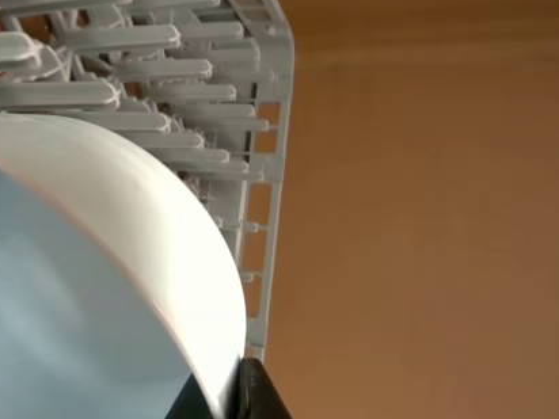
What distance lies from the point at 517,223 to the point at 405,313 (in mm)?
184

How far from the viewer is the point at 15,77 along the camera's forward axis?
8.58 inches

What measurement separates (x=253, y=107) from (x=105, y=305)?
1.335 feet

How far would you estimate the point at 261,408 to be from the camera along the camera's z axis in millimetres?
68

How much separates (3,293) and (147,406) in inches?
2.15

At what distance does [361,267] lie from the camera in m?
0.630

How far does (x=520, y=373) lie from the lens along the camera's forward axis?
0.577m

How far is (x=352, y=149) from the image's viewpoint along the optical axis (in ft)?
2.138

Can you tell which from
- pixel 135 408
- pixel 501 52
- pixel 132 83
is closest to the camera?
pixel 135 408

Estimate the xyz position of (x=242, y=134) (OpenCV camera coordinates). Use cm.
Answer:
(-4.4, -8.5, 50.2)

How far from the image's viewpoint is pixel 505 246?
23.72 inches

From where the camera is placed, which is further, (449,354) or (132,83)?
(449,354)

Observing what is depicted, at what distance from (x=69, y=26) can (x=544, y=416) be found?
65.1 centimetres

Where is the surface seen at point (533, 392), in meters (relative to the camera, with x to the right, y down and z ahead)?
(0.307, 0.224, 0.570)

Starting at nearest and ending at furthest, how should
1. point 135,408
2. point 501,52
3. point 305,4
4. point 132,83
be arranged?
point 135,408 < point 132,83 < point 305,4 < point 501,52

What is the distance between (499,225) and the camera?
1.991 feet

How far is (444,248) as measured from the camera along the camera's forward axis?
0.615 m

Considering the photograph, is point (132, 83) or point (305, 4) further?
point (305, 4)

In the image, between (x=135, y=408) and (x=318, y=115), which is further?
(x=318, y=115)

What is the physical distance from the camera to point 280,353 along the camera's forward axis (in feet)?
2.076

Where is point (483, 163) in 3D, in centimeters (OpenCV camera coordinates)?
(26.8, -6.1, 61.9)

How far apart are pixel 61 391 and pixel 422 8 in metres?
0.579

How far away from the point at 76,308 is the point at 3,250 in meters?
0.026
